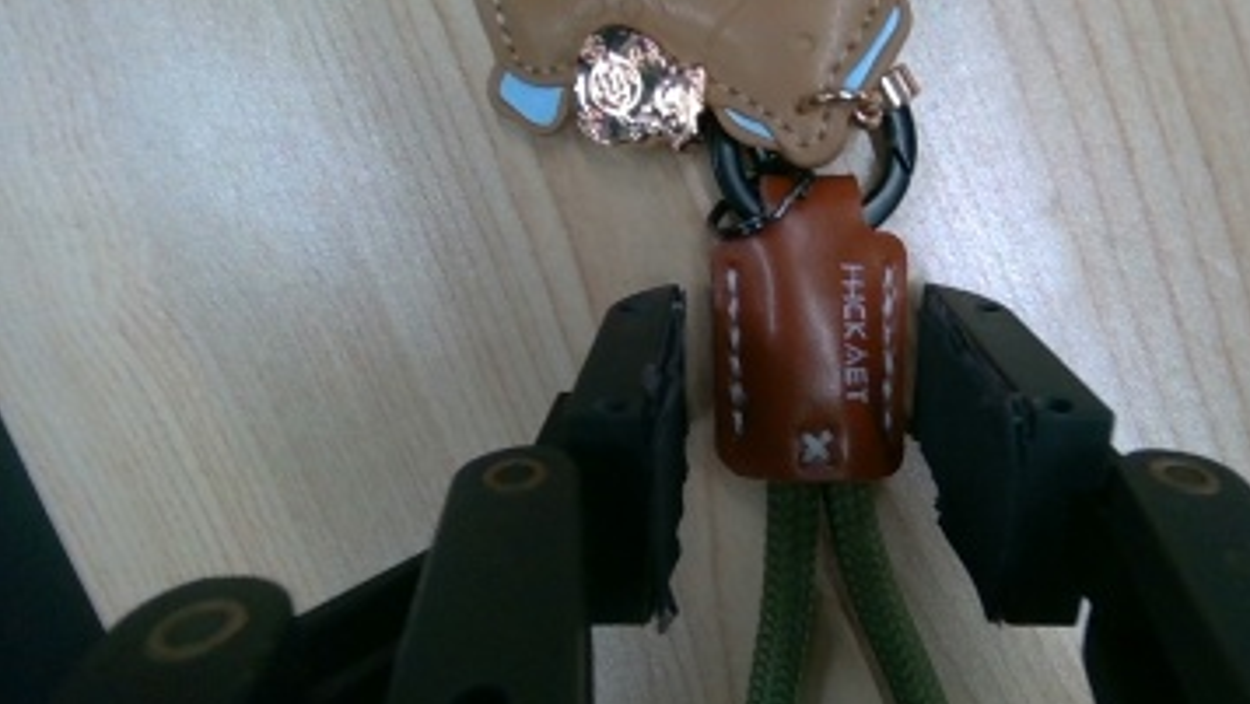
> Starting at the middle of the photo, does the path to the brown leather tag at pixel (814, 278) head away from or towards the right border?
towards
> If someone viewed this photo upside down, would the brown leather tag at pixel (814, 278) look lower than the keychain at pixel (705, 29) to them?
no
